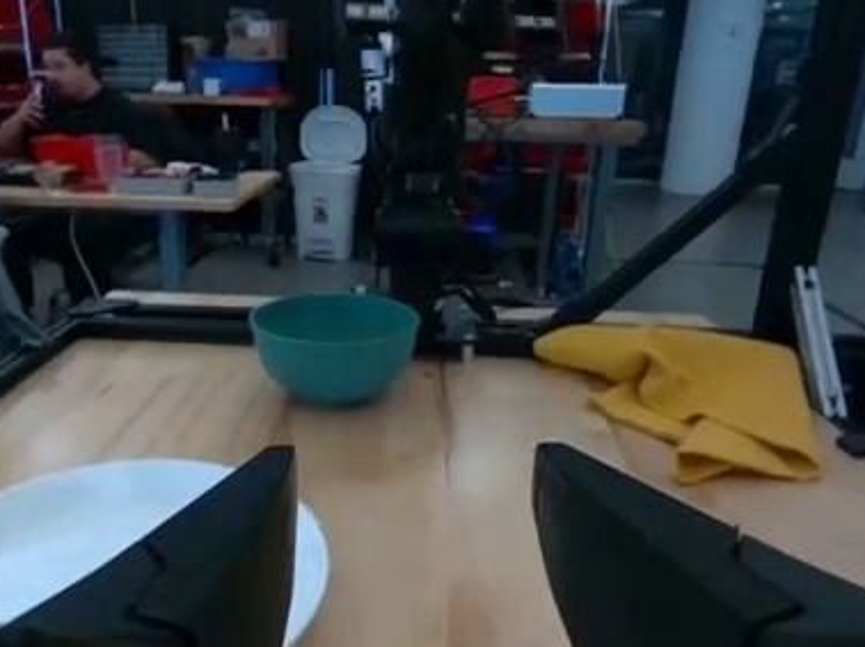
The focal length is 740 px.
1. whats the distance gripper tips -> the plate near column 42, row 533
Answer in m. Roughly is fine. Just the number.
0.41
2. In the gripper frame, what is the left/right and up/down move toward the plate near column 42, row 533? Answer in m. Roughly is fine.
0.20 left, 0.20 down
